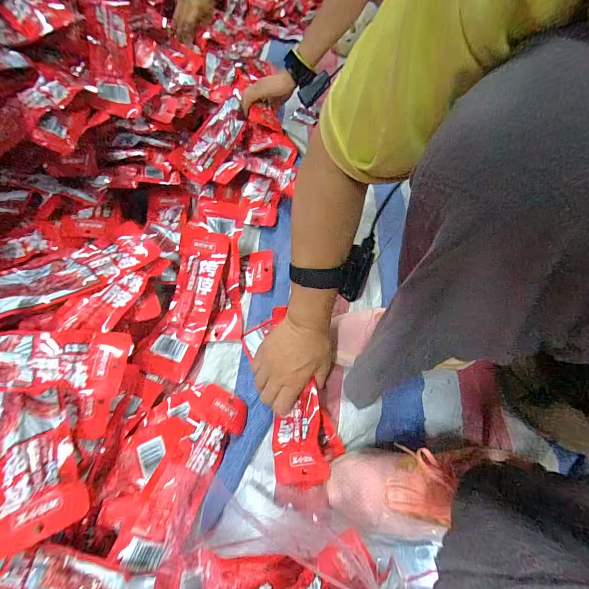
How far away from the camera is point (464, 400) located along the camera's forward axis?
48.5cm

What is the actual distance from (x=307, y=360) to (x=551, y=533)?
25.7cm

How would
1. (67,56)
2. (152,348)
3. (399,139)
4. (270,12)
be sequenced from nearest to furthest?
(399,139), (152,348), (67,56), (270,12)

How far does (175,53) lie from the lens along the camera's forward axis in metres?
0.695

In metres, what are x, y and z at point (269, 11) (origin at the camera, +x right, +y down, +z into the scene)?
(-0.084, -0.959, 1.059)

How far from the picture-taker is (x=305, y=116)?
31.88 inches

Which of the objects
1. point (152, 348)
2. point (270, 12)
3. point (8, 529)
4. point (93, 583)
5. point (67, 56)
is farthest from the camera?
point (270, 12)

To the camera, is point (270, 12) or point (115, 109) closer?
point (115, 109)

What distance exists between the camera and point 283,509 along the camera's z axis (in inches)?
15.59

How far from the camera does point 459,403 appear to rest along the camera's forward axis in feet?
1.586

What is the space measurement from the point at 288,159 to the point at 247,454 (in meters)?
0.584

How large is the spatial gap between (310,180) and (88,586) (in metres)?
0.457

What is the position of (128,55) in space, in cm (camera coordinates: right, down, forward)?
(-30.0, -43.2, 56.6)

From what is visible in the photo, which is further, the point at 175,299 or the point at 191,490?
the point at 175,299

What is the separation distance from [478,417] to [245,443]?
0.346 m

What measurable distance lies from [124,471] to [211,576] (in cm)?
15.1

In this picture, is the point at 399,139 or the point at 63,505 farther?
the point at 63,505

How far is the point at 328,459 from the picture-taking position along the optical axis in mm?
432

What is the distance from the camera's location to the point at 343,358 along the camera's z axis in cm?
48.9

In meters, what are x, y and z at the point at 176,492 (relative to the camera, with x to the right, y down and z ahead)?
(-0.141, 0.237, 0.375)

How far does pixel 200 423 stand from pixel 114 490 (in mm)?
115

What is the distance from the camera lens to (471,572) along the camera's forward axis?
0.710ft

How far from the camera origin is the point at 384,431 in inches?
18.05
